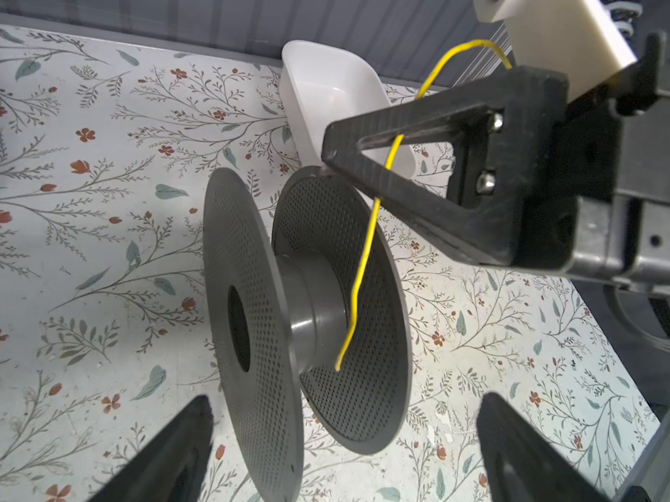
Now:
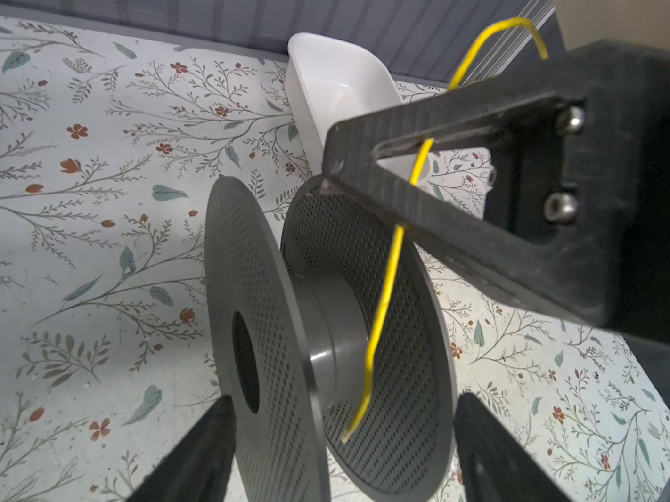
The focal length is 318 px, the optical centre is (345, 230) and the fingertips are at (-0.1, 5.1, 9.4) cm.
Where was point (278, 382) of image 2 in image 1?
[267, 346]
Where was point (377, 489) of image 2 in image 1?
[349, 438]
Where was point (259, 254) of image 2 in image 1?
[250, 237]
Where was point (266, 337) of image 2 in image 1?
[257, 312]
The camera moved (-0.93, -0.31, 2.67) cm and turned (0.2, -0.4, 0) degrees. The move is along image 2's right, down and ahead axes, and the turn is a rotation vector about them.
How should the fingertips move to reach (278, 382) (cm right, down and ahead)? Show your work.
Same point in image 1: (267, 346)
Lens distortion: small
With the camera's turn undone = (267, 346) rotated by (-0.2, 0.4, 0) degrees = (269, 347)
Disparity in y = 347 - 382 = -35 px
Pixels from centre = 347 - 230 = 117 px
Depth = (focal length * move down - pixels from centre * move ahead) / disparity = (318 * (-0.31) - 117 * 2.67) / (-35) = (-98.58 - 312.39) / (-35) = -410.97 / (-35) = 11.7 cm
Right of the camera ~ -2.5 cm
Down from the camera ~ 5.2 cm
From the fingertips = (right, down, depth) - fingertips = (-2.5, 5.2, 11.7) - (-0.1, 5.1, 9.4) = (-2.4, 0.1, 2.3) cm
Would the fingertips close on that exact spot? no
